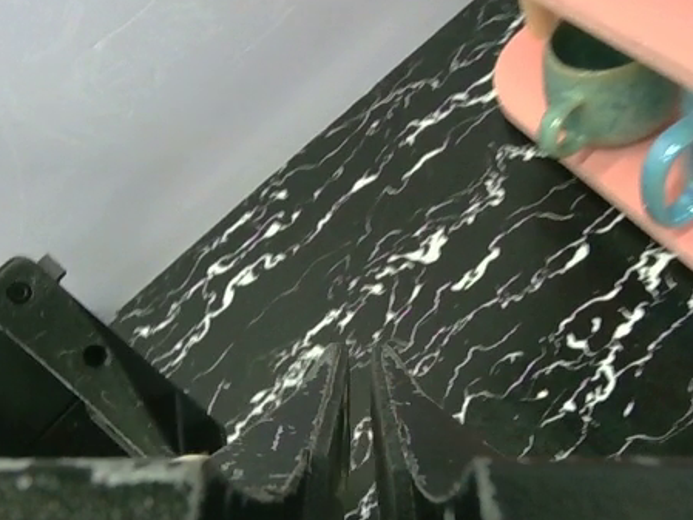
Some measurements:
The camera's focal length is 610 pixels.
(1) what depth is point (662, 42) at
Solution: 32.0 cm
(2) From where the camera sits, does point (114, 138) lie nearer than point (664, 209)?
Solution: nope
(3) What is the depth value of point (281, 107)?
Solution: 72.0 cm
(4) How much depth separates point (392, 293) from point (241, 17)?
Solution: 9.7 cm
